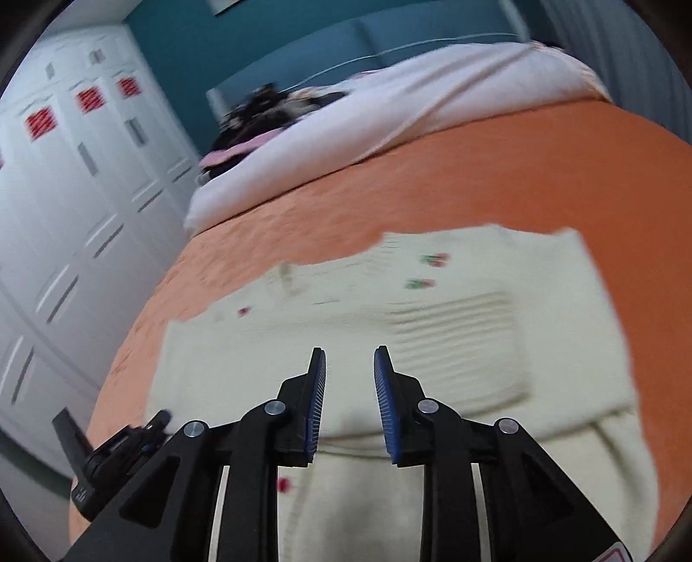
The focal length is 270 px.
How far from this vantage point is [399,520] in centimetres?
11.3

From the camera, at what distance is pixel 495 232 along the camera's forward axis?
0.234 m

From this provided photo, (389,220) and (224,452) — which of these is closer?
(224,452)

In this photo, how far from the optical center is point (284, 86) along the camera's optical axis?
112.9cm

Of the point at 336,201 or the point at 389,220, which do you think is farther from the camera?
the point at 336,201

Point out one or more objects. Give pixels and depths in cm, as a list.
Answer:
- cuff [459,342]: 18.5 cm

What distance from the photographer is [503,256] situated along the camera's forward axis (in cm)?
21.4

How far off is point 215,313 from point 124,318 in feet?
3.431

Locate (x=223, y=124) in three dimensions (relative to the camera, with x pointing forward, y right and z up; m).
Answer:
(0.848, -0.503, 0.677)

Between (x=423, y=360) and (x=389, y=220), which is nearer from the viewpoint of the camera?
(x=423, y=360)

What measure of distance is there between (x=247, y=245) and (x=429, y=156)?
1.343 ft

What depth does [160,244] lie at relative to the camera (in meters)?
1.234

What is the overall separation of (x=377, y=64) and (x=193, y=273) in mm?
1351

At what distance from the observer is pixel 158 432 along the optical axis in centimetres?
20.6

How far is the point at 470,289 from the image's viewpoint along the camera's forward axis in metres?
0.208

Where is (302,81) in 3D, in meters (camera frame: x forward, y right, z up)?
(1.109, -0.241, 1.138)

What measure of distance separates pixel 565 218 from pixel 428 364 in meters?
0.235

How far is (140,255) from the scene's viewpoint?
109.8 centimetres
